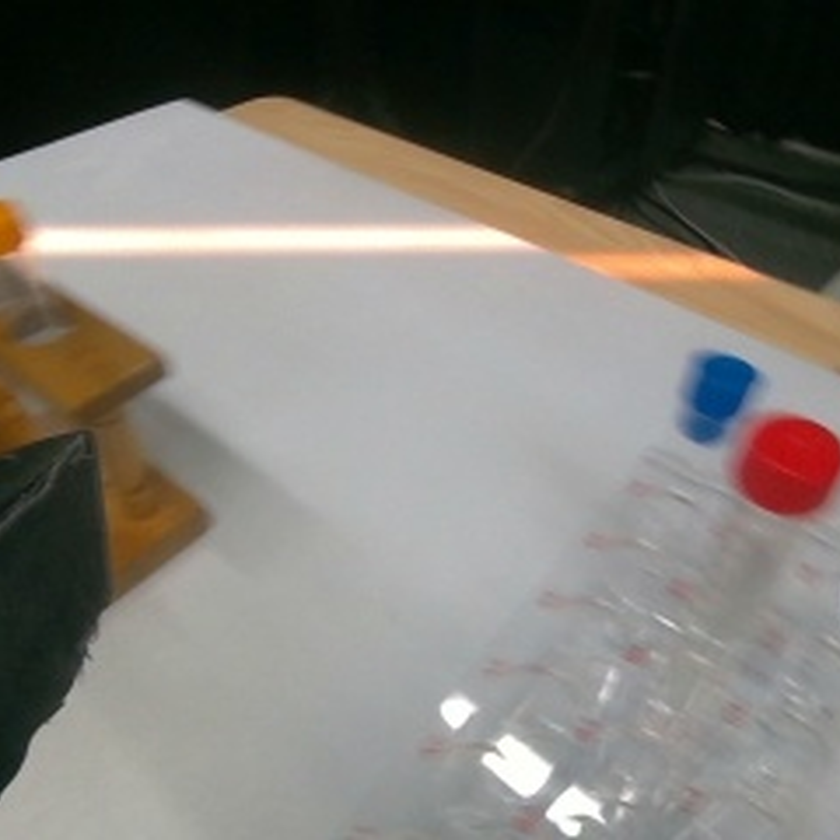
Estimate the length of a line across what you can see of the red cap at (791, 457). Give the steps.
Real size ≈ 2.0 cm
Edges: (791, 418), (791, 512)
Size in pixels = 512 - 418 = 94 px
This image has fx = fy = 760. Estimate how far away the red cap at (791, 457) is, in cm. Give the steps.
Depth = focal length × real size / size in pixels = 760 × 2.0 / 94 = 16.2 cm
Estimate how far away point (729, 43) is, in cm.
189.1
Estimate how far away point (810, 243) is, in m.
1.669
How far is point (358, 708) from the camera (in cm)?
24.4
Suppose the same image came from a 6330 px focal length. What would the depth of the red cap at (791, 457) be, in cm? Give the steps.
Depth = focal length × real size / size in pixels = 6330 × 2.0 / 94 = 134.7 cm
